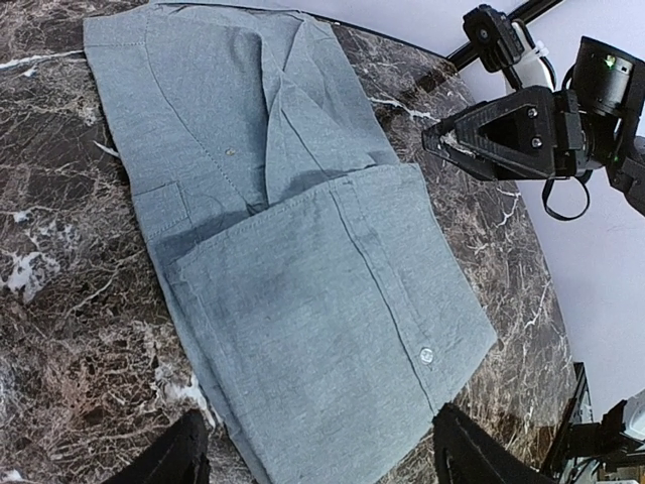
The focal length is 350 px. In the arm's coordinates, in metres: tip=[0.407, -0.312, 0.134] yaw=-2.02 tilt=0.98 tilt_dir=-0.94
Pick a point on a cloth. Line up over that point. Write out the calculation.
Cloth: at (330, 320)
Going straight down, the gripper lands at: (210, 402)
Gap right in the image ≈ 0.066 m
Gap up in the image ≈ 0.052 m
Image right, in the arm's axes = (cos(yaw), sin(yaw)) = (cos(-2.02), sin(-2.02)) = (-0.434, -0.901)
Image up, in the arm's axes = (-sin(yaw), cos(yaw)) = (0.901, -0.434)
Move = gap right × image right + gap up × image up = 0.066 × (-0.434, -0.901) + 0.052 × (0.901, -0.434) = (0.018, -0.082) m
Goal = tip + move = (0.407, -0.312) + (0.018, -0.082) = (0.425, -0.394) m
Distance to move = √(0.018² + (-0.082)²) = 0.084 m
Already lined up (within 0.02 m)? 0.084 ≥ 0.02, so no
